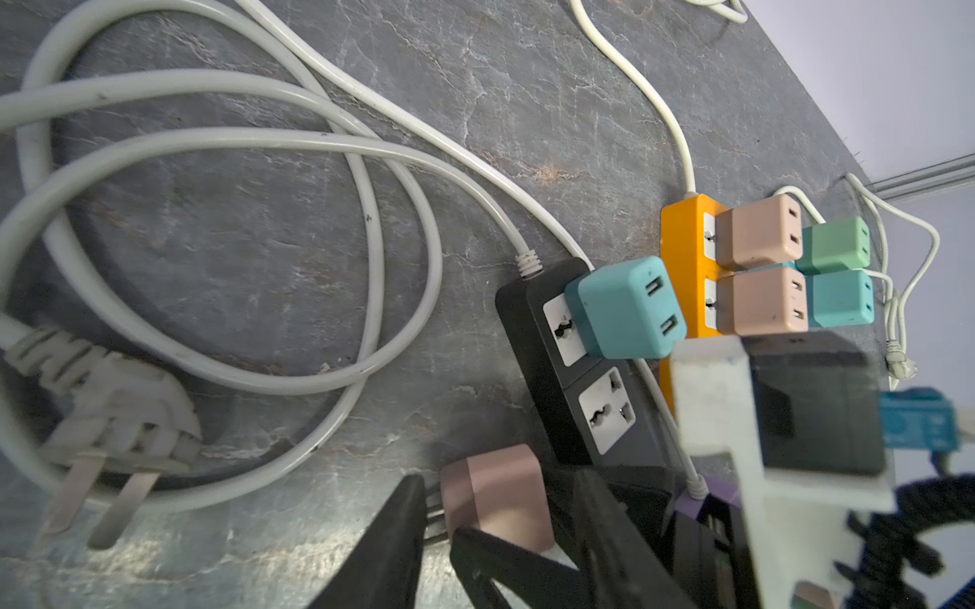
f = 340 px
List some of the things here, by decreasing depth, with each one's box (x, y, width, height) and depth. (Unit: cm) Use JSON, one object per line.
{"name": "white power cable", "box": [775, 173, 165, 218], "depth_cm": 52.3}
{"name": "green charger", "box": [796, 217, 74, 59], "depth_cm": 30.7}
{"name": "teal charger", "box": [806, 270, 69, 58], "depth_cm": 29.6}
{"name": "orange power strip", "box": [660, 194, 69, 218], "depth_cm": 26.0}
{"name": "white power cable", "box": [570, 0, 126, 194], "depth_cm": 25.6}
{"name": "white power plug", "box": [578, 367, 58, 88], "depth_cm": 19.5}
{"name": "black power strip", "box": [495, 258, 170, 207], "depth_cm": 18.6}
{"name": "white power plug", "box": [543, 294, 44, 72], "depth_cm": 18.4}
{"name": "teal charger", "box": [565, 256, 122, 103], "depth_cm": 15.3}
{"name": "white power plug", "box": [5, 328, 196, 221], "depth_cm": 10.1}

